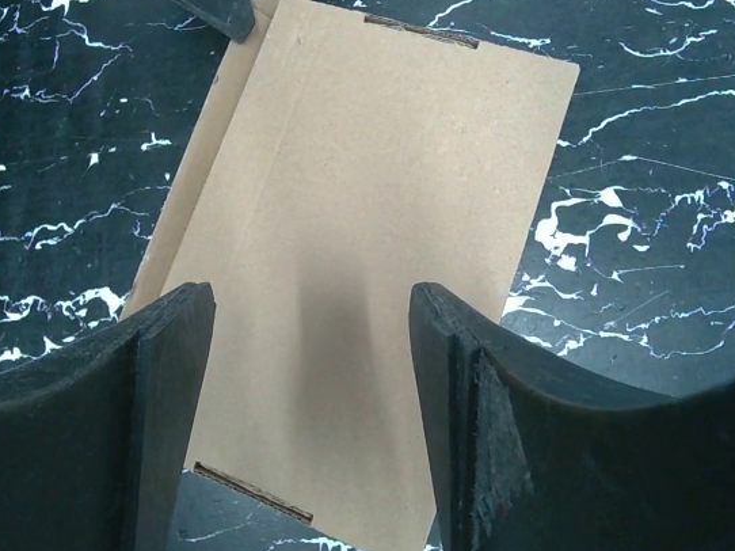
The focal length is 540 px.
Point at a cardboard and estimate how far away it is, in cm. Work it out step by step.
Location: (381, 162)
Opposite edges: (269, 491), (421, 30)
Apparent size = √((421 − 269)² + (491 − 30)²) = 485 px
Real size ≈ 19.2 cm
Distance = focal length × real size / apparent size = 540 × 19.2 / 485 = 21.4 cm
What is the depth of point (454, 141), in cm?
21.1
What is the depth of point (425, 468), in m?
0.191
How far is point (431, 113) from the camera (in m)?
0.214
